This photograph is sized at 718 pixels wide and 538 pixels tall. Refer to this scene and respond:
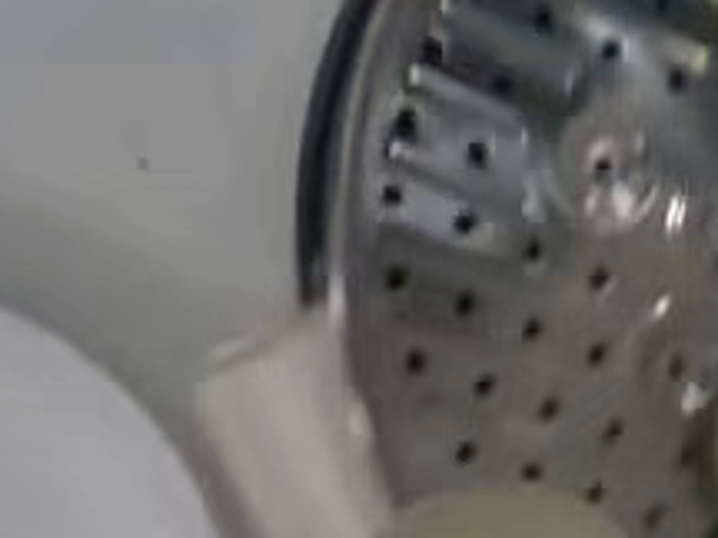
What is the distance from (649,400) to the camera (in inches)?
14.41

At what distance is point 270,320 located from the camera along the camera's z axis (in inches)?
19.37

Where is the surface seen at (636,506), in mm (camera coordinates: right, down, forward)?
(97, 83, 371)

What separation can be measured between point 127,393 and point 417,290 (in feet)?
0.608

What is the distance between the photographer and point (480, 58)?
346mm

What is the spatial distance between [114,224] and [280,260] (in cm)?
7.1

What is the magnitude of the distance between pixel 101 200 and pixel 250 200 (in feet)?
0.203

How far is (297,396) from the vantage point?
11.59 inches

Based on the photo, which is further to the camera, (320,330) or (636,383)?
(636,383)

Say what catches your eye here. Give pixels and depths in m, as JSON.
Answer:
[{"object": "perforated tray", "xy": [570, 210], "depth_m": 0.356}]

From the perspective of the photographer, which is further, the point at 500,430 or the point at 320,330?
the point at 500,430

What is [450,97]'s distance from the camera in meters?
0.346

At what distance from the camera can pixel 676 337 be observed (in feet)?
1.197

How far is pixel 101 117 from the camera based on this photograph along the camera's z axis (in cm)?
47.5

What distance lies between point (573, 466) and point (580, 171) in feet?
0.327

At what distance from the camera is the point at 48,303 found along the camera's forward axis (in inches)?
18.85

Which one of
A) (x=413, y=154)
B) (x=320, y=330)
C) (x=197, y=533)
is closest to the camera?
(x=320, y=330)

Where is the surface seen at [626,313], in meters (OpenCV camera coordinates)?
(0.090, 0.015, 0.362)
